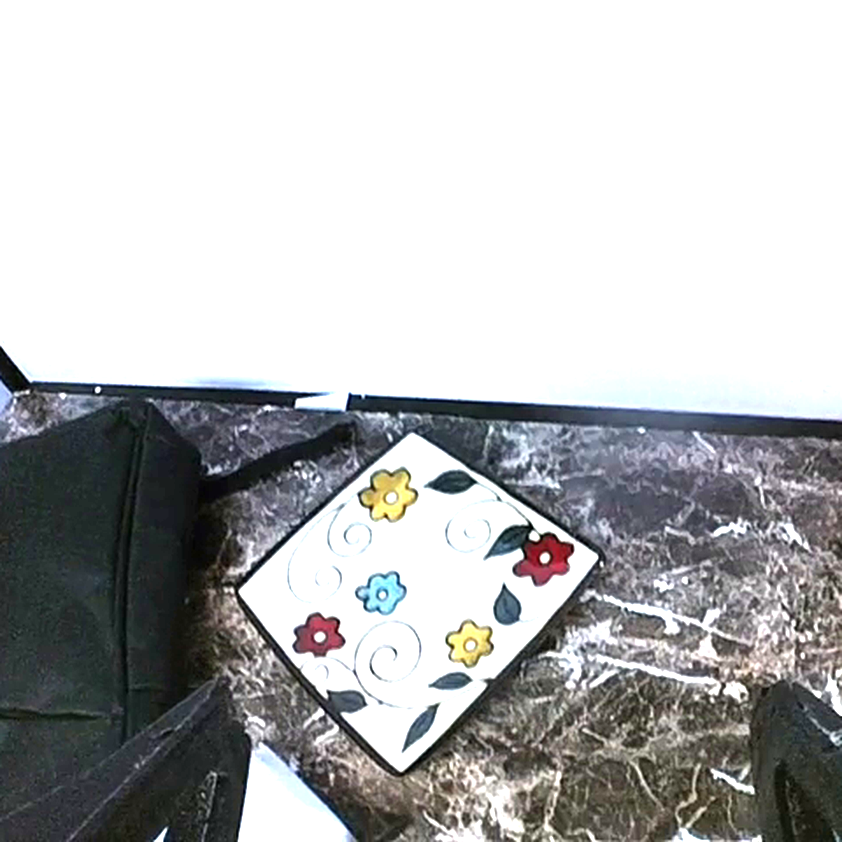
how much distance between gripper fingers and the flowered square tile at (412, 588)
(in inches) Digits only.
14
